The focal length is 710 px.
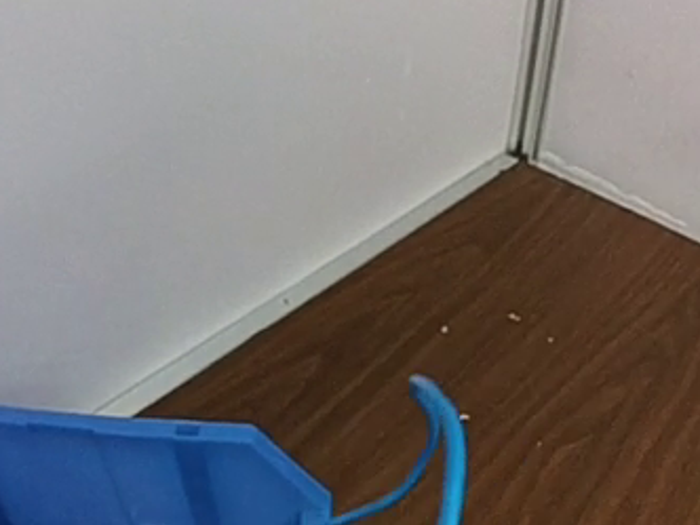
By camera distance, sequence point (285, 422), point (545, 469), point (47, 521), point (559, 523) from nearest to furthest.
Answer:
point (47, 521) < point (559, 523) < point (545, 469) < point (285, 422)

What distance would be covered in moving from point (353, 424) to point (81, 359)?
0.19 m

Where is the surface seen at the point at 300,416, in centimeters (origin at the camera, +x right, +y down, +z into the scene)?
(-3.4, 10.4, 47.3)

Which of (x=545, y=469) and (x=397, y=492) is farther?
(x=545, y=469)

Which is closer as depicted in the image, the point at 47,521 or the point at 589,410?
the point at 47,521

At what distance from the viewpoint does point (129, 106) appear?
15.84 inches

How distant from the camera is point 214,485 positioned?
0.34 m

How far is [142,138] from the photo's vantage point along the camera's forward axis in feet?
1.38

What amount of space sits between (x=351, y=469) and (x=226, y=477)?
121 millimetres

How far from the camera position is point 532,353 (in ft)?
1.71

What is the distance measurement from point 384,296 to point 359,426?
0.441 ft

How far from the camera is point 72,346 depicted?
448 mm

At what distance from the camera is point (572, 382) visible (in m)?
0.49

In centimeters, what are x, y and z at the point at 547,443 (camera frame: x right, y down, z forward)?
(13.0, 12.2, 45.1)

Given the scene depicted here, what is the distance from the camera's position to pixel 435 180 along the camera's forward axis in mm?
697

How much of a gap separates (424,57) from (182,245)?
0.27 metres

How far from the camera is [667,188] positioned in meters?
0.69

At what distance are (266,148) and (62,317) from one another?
7.34 inches

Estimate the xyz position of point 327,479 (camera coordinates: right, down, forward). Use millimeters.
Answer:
(-15, 136, 432)

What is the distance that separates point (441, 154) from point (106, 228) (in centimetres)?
36.6

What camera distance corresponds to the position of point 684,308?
1.828ft

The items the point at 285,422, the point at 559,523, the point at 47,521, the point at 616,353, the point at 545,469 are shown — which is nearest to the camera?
the point at 47,521

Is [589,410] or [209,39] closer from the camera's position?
[209,39]
